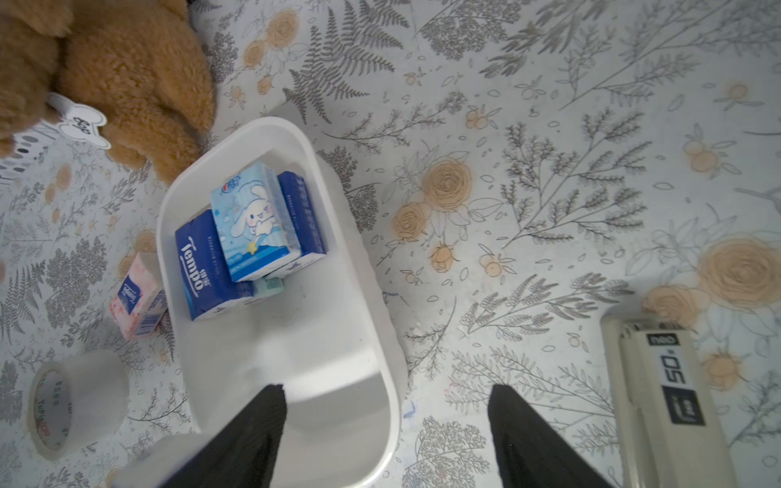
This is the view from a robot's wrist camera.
Operator: How far away is the pink packet at (x=138, y=295) from the hand's fingertips?
A. 30.9 inches B. 12.9 inches C. 19.9 inches D. 8.3 inches
Robot: B
